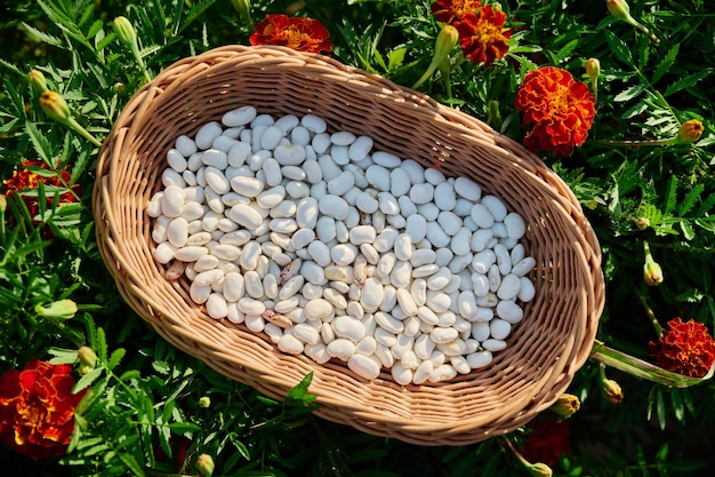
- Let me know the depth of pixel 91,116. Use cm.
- 71.1 cm
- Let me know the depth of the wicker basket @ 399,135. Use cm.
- 74.3 cm
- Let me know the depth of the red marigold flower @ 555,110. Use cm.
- 69.2 cm
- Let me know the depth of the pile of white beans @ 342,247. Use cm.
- 73.1 cm
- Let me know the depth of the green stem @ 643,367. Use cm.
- 70.6 cm
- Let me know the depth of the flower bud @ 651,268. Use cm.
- 69.4 cm
